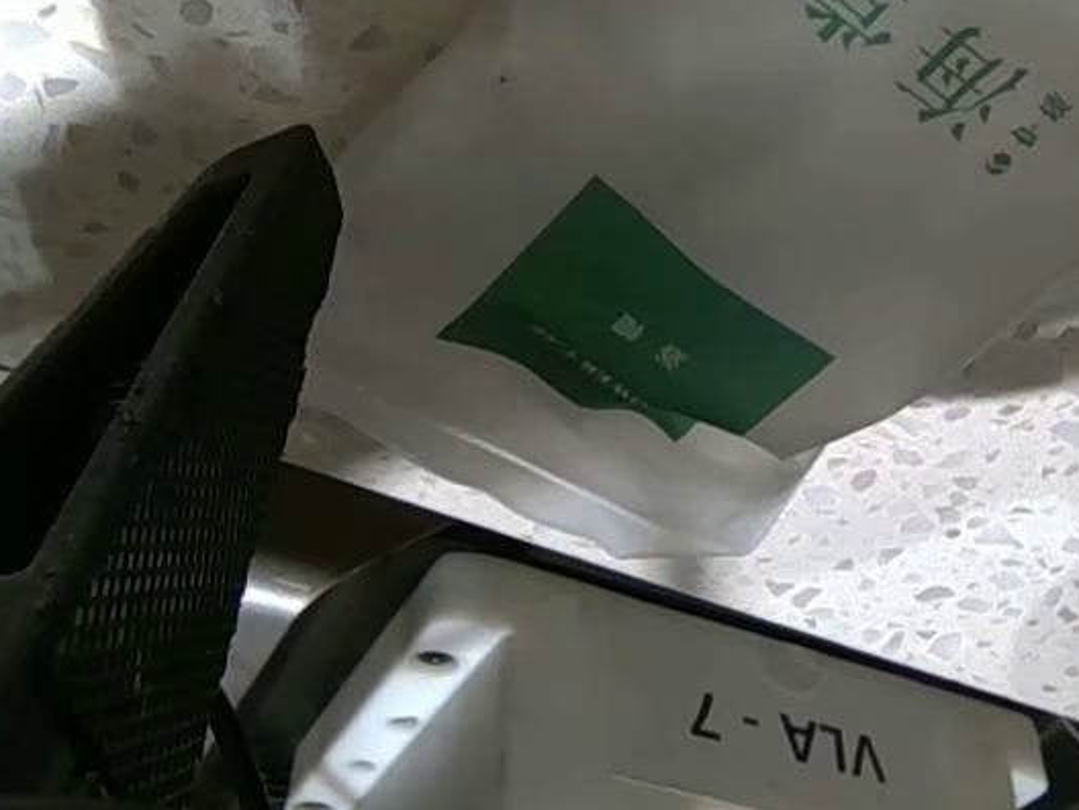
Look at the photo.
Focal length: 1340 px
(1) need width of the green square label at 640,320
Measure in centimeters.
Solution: 3 cm
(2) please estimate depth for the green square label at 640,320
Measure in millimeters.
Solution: 131 mm
